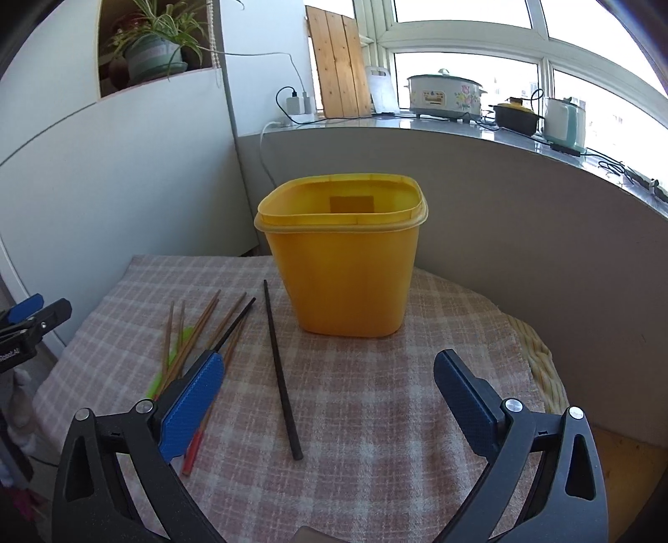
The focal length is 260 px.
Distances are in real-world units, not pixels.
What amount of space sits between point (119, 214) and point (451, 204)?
608 mm

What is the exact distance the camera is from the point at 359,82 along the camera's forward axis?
28.92 inches

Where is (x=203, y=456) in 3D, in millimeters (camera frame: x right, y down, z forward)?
(-109, 154, 163)

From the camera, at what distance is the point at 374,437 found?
0.568 feet

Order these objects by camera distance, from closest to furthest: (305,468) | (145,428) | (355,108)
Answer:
1. (145,428)
2. (305,468)
3. (355,108)

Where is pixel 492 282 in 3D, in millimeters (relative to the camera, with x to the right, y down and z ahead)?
(237, 7, 319)

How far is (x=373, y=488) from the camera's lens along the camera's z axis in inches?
5.48

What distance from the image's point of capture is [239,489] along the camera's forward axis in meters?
0.14

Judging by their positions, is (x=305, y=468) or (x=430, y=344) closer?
(x=305, y=468)

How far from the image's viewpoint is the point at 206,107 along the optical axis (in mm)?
447

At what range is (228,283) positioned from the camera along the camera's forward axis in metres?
0.36

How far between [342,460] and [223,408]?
0.12 metres

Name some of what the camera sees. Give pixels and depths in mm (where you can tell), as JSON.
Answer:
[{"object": "rice cooker", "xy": [443, 98], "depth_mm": 565}, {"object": "grey ledge", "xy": [481, 134]}]

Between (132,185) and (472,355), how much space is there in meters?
0.64

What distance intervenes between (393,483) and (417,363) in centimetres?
11.5

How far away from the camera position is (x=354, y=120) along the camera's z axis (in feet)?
1.78

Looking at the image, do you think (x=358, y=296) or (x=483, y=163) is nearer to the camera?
(x=358, y=296)

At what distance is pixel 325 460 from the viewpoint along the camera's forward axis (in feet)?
0.53
